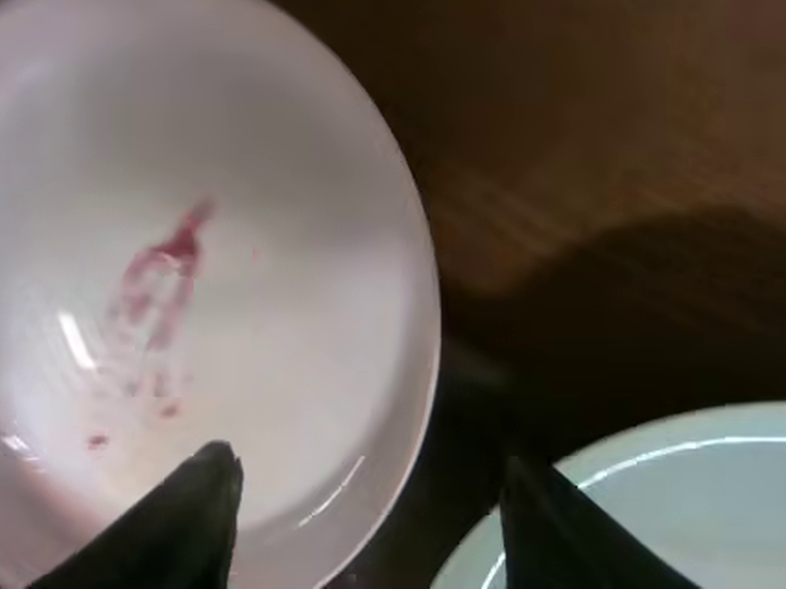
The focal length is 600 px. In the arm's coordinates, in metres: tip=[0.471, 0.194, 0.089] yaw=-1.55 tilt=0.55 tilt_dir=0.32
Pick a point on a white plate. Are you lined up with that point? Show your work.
White plate: pixel (126, 98)
Where the gripper would land: (417, 400)
Error right in the picture: about -0.106 m
Error up in the picture: about 0.102 m
Picture right, in the arm's axes = (cos(yaw), sin(yaw)) = (cos(-1.55), sin(-1.55)) = (0.021, -1.000)
Picture up, in the arm's axes = (-sin(yaw), cos(yaw)) = (1.000, 0.021)
Move = error right * picture right + error up * picture up = -0.106 * (0.021, -1.000) + 0.102 * (1.000, 0.021) = (0.100, 0.108) m
New position = tip + move = (0.471, 0.194) + (0.100, 0.108) = (0.571, 0.302) m
Length of the move = sqrt(0.100^2 + 0.108^2) = 0.147 m
Lined up (within 0.02 m)? 0.147 >= 0.02, so no
